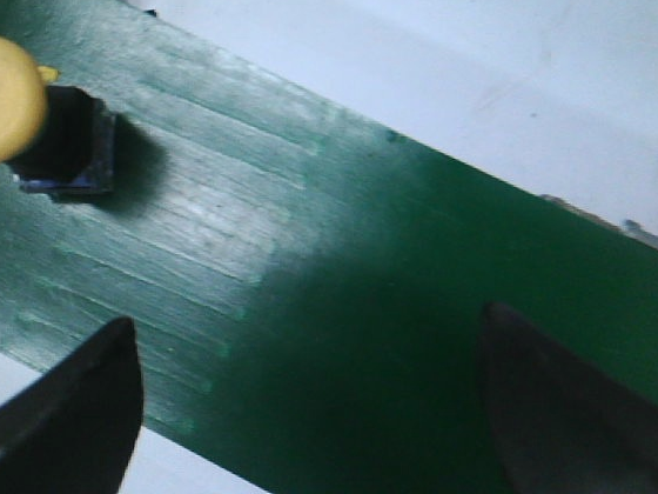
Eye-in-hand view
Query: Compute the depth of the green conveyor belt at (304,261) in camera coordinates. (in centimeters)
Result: approx. 23 cm
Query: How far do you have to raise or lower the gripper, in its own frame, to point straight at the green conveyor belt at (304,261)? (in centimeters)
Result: 3 cm down
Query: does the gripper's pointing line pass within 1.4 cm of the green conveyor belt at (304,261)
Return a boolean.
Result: false
